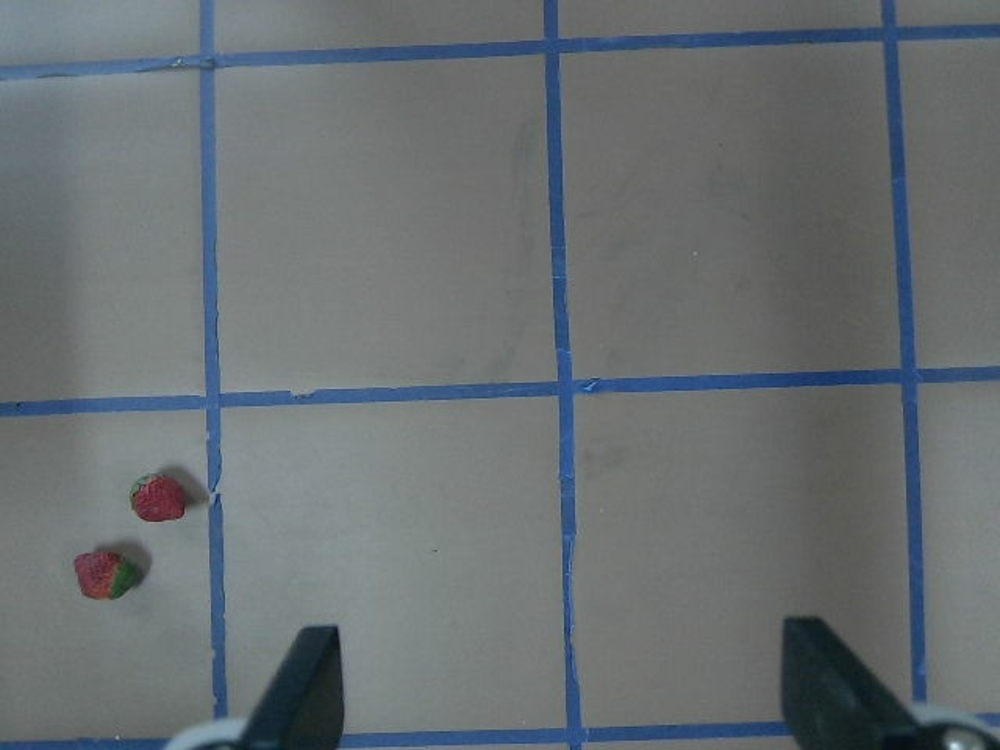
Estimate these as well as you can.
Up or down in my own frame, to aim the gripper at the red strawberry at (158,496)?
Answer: Down
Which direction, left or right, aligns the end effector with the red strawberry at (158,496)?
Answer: Left
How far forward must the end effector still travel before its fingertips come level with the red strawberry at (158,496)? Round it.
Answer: 30 cm
